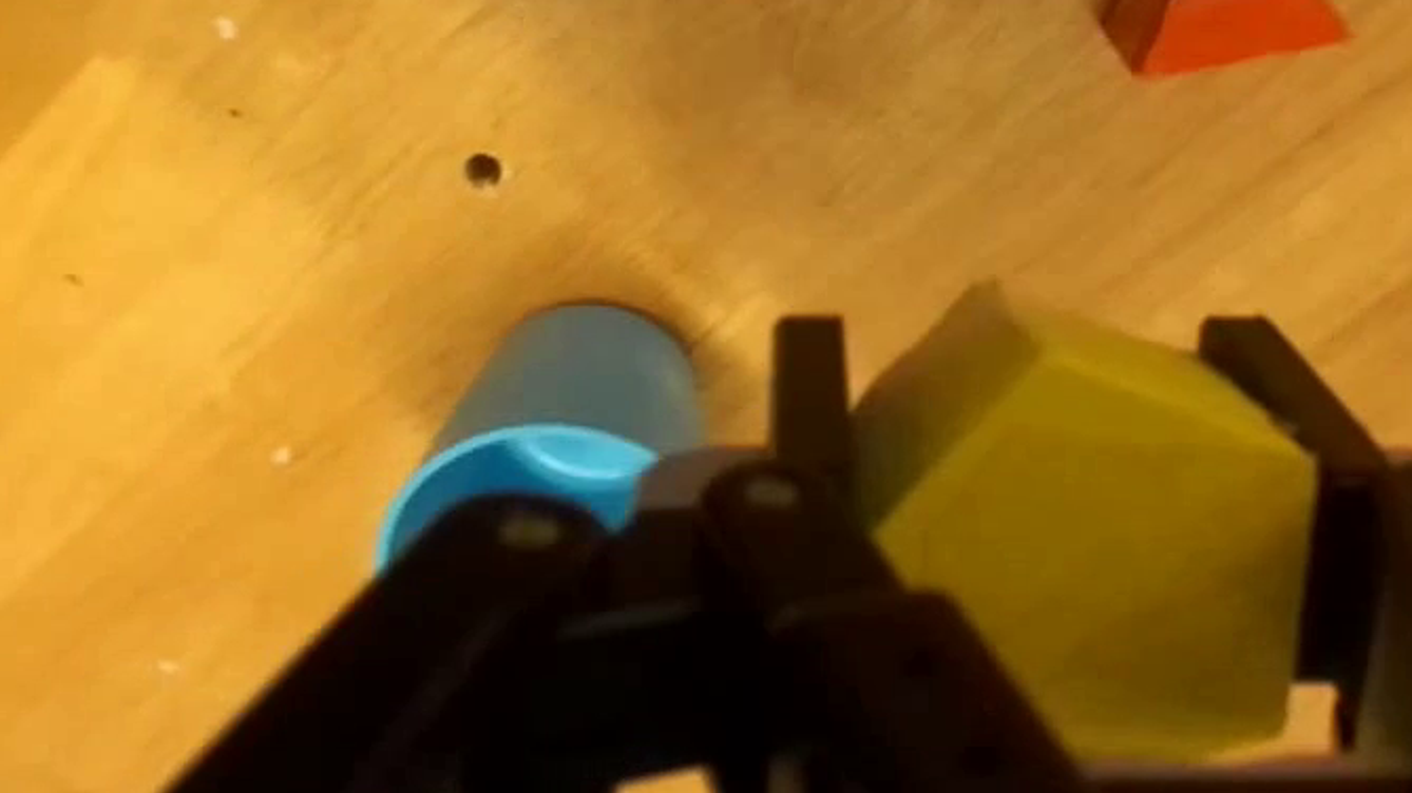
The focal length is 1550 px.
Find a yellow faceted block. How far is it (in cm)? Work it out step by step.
Position in the image: (1130, 536)
Endpoints: (925, 338), (1286, 699)
Size in the image = √((1286 − 925)² + (699 − 338)²) = 511 px
Actual size ≈ 4.6 cm
Distance = focal length × actual size / size in the image = 1550 × 4.6 / 511 = 14.0 cm
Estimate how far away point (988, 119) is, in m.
0.382
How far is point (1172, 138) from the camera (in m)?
0.383
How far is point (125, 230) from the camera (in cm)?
39.5
